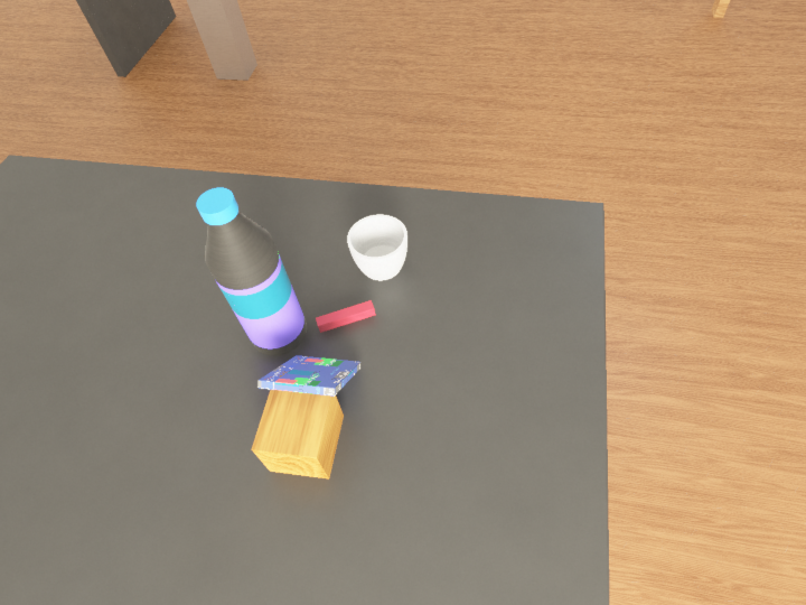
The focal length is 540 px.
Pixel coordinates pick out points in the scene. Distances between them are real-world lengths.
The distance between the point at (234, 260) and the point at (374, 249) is 0.216 metres.
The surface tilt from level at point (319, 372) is 47°.
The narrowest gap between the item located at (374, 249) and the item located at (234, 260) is 0.078 metres.
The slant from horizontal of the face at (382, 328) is 0°.
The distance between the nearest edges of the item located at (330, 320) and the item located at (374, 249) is 0.032 metres.
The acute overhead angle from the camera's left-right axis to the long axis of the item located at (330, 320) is 19°.
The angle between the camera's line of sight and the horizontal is 54°.
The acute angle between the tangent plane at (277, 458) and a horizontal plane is 90°.
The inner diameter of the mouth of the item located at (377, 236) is 0.060 metres.
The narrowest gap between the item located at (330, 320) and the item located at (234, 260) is 0.012 metres.
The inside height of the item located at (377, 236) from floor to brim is 0.042 metres.
